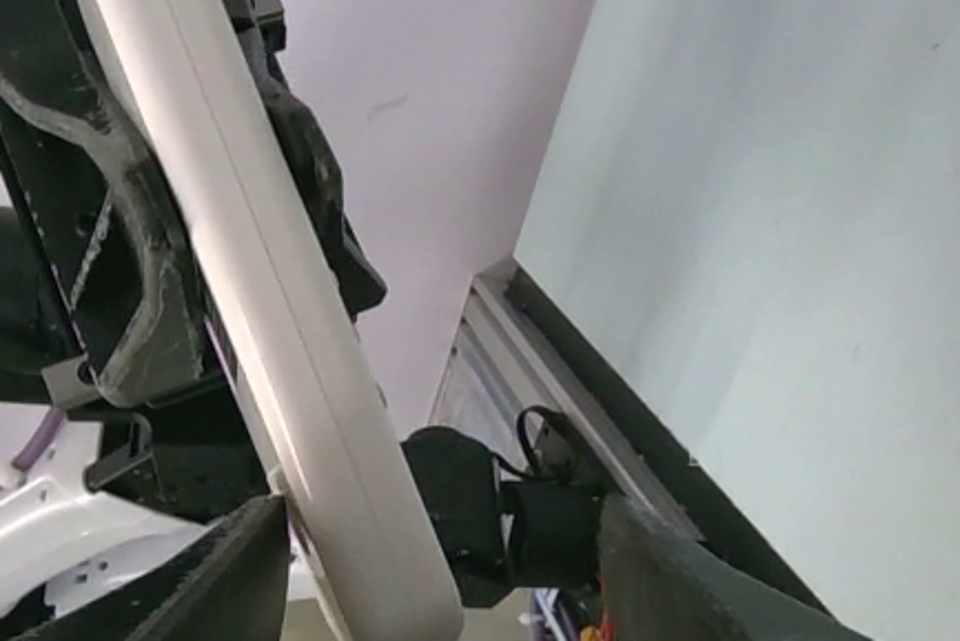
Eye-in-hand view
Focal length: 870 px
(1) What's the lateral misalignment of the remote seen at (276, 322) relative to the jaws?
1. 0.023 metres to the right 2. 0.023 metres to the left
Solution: 2
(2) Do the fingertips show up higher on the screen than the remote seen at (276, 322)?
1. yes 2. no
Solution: 2
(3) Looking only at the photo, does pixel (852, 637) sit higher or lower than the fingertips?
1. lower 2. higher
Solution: 1
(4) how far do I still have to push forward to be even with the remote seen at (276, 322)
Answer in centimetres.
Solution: 0.5 centimetres
